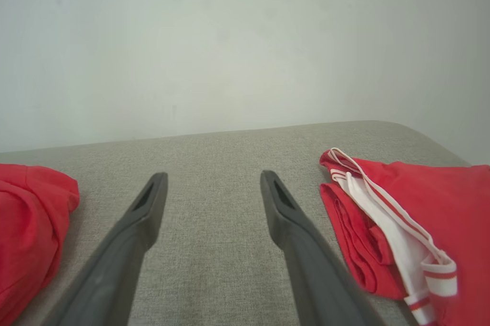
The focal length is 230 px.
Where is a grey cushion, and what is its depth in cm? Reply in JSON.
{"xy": [215, 282], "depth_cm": 17.4}
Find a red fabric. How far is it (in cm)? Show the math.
Position in the image: (361, 238)
Edge pixels: (344, 191), (383, 296)
Apparent size = √((383 - 344)² + (296 - 191)²) = 112 px
Real size ≈ 9.0 cm
Distance from the camera = focal length · real size / apparent size = 230 · 9.0 / 112 = 18.5 cm
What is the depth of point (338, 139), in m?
0.35
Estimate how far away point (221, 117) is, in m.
0.56
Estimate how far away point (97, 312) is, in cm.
5.3
